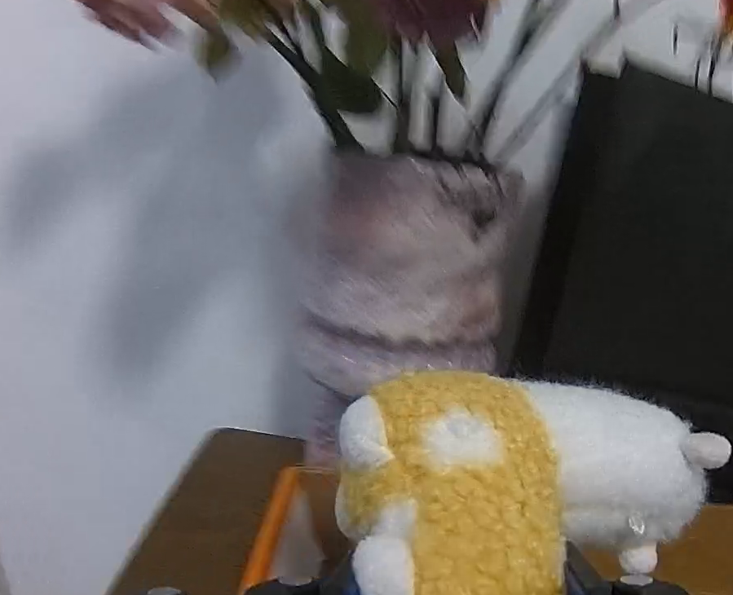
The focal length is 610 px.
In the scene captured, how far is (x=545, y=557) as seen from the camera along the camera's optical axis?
0.341 ft

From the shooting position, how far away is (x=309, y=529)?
333mm

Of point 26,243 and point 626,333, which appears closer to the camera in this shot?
point 626,333

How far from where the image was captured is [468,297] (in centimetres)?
34.3

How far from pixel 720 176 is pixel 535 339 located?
155 mm

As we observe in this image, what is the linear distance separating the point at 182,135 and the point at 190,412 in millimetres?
236

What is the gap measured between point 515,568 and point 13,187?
21.71 inches

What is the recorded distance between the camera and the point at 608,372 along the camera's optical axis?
348mm

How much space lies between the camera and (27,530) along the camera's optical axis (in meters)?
0.604

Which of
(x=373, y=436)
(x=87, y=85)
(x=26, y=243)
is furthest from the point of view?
(x=26, y=243)

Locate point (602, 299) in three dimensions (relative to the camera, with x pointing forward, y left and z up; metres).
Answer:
(0.337, -0.136, 0.001)

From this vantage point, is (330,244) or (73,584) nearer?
(330,244)

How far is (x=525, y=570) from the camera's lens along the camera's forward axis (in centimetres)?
10.1

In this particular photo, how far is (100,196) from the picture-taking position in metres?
0.482

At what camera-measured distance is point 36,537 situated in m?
0.605

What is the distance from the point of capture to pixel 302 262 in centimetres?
47.1

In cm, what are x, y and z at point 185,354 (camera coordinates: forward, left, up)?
(50.8, 15.6, -4.5)

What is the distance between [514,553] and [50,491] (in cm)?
62.6

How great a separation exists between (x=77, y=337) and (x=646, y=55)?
1.718 ft

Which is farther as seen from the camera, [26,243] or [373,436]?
[26,243]

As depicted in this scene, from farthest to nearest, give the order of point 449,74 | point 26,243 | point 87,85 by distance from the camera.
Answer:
1. point 26,243
2. point 87,85
3. point 449,74

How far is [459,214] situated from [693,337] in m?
0.164

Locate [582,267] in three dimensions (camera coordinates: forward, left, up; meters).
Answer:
(0.334, -0.122, 0.019)
